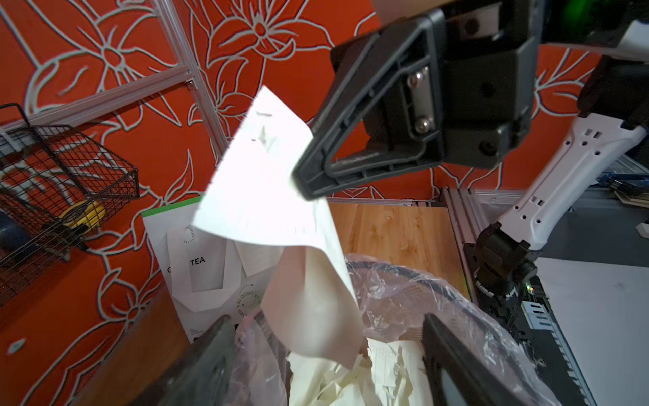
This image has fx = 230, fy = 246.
Q: Work out whether pixel (398,286) or pixel (548,339) is the more distant one.
A: pixel (548,339)
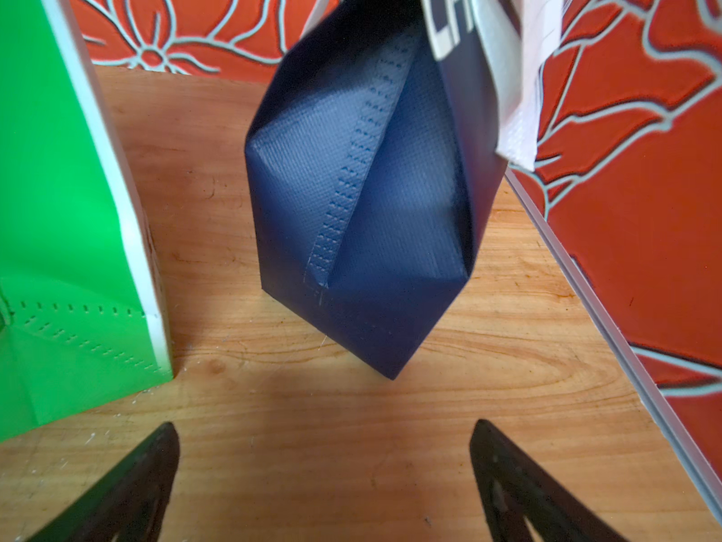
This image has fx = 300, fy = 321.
Q: Work out whether pixel (679,270) or pixel (190,199) is the more distant one.
A: pixel (679,270)
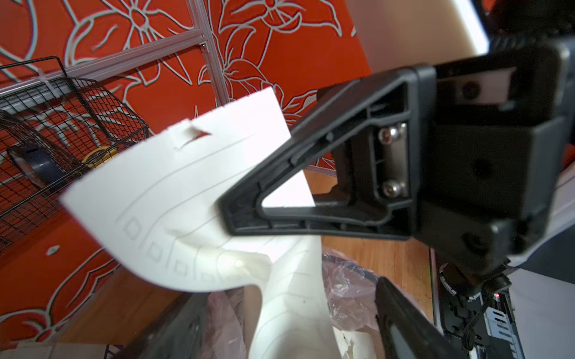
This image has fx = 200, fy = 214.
Q: Work out whether pixel (481,28) or pixel (186,53) is the more distant one.
A: pixel (186,53)
